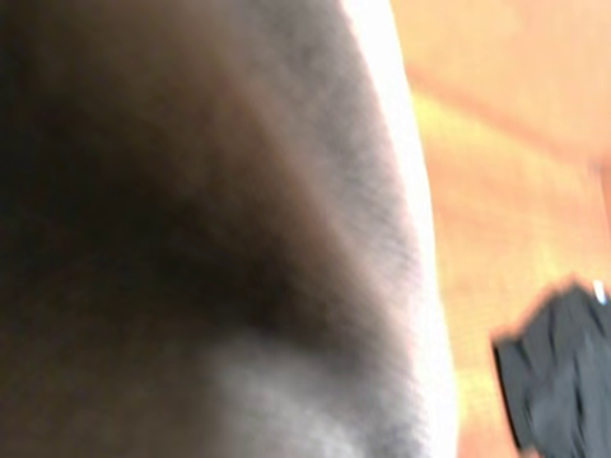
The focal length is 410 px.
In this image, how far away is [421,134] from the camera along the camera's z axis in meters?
0.527

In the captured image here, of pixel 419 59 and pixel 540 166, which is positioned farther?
pixel 540 166

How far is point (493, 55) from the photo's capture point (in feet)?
1.619

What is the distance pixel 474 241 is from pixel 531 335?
181 mm

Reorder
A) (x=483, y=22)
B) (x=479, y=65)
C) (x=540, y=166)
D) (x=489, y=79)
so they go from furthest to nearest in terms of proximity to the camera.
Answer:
(x=540, y=166) → (x=489, y=79) → (x=479, y=65) → (x=483, y=22)

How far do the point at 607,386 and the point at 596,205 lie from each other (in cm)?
38.0

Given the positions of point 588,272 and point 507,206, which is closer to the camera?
point 507,206

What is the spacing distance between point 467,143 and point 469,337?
0.907 ft

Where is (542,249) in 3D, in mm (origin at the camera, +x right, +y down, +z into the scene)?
(401, 35, 674)

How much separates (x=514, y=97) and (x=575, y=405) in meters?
0.499

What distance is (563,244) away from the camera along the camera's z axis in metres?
0.727

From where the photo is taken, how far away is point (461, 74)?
1.759 feet

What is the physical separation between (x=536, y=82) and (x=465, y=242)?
247 millimetres

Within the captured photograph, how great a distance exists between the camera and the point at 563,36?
460 mm

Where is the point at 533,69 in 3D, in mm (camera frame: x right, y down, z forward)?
(301, -211, 526)

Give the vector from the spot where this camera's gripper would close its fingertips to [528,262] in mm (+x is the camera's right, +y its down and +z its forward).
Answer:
(352, 20, 544)

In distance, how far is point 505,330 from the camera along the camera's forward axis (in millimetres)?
563

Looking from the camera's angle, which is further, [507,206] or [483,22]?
[507,206]

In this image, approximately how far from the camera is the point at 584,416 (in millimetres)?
645

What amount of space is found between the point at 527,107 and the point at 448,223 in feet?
0.869

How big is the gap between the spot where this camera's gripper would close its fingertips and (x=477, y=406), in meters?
0.487

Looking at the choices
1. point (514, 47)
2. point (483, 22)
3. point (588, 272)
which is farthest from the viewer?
point (588, 272)

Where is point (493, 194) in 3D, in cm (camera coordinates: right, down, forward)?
(28.3, -5.3, 60.8)

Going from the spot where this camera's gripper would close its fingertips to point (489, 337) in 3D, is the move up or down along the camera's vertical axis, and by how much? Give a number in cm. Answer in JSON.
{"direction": "down", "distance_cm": 11.1}

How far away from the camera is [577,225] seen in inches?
30.83

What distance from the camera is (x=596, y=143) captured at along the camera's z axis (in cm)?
77.3
